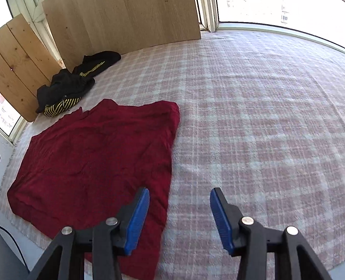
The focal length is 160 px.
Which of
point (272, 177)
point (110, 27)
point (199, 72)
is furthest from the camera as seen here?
point (110, 27)

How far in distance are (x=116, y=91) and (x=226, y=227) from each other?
1.104 ft

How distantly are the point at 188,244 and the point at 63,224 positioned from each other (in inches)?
6.96

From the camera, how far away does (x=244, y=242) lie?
61mm

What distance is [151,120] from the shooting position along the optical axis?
233 mm

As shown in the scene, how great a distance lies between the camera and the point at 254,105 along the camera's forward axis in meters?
0.220

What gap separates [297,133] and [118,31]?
556mm

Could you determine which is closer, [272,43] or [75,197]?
[75,197]

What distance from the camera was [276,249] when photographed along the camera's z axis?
0.055 m

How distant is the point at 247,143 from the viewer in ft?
0.607

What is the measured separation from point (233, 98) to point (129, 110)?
0.174 metres

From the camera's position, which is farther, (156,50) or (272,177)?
(156,50)

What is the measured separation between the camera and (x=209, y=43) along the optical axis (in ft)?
1.270

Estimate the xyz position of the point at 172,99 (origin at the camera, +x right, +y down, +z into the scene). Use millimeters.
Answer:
(0, -69, 262)

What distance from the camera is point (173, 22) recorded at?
390 millimetres

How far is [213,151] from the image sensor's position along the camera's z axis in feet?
0.622

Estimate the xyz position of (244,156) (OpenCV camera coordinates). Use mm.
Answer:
(86, 19, 176)
